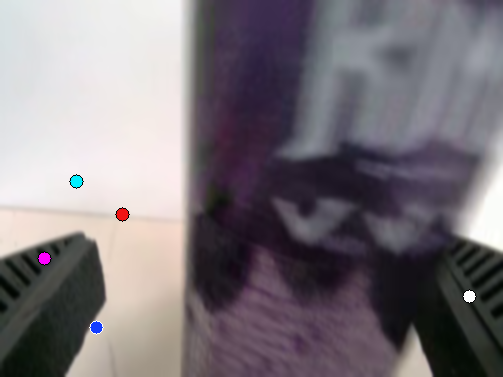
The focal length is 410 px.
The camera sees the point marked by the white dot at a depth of 8.3 centimeters.
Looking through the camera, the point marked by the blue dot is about 17.2 centimeters away.
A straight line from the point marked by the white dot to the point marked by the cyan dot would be 20.8 centimeters long.
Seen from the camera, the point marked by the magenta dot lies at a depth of 10.6 centimeters.
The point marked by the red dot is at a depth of 24.2 centimeters.
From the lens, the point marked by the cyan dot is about 23.3 centimeters away.
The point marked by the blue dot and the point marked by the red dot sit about 8.2 centimeters from each other.
